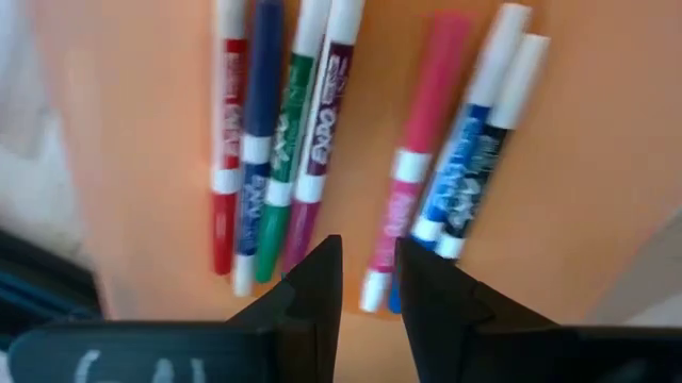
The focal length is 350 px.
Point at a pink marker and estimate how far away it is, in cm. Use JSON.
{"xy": [439, 75], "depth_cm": 11.7}
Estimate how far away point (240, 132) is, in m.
0.127
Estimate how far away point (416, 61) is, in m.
0.119
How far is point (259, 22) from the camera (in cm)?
11.1
